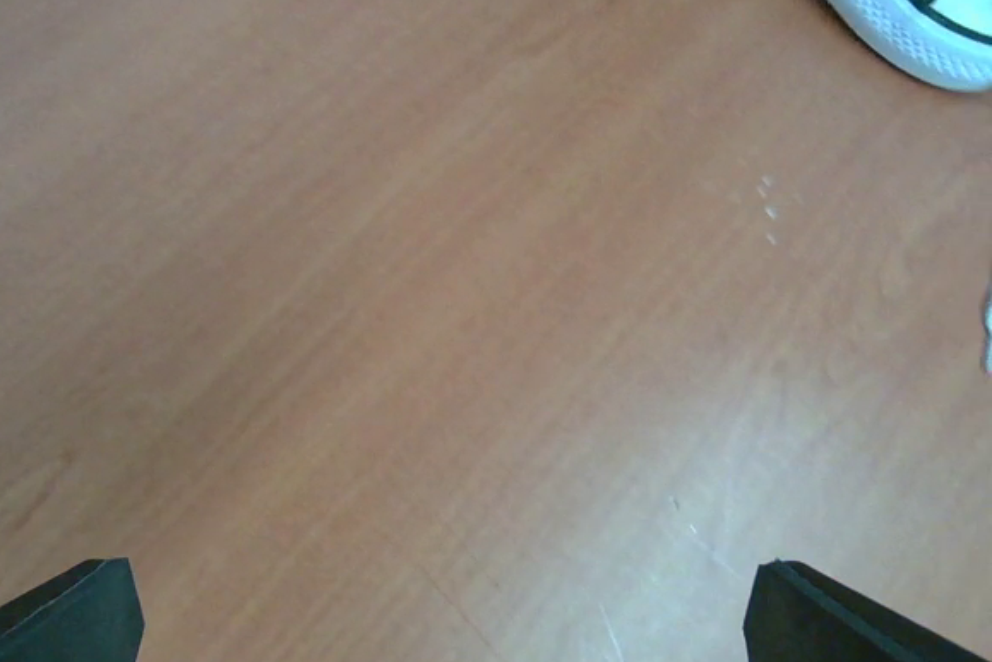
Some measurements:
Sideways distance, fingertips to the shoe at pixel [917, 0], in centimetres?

Maybe 22.2 cm right.

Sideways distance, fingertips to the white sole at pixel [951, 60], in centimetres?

Maybe 24.0 cm right.

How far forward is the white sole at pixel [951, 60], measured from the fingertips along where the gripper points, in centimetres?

The white sole at pixel [951, 60] is 27.3 cm ahead.

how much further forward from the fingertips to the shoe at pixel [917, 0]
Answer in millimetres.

About 282 mm.

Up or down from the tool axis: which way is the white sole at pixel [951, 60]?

For pointing at the white sole at pixel [951, 60], the required vertical shift in the end effector's frame is up.

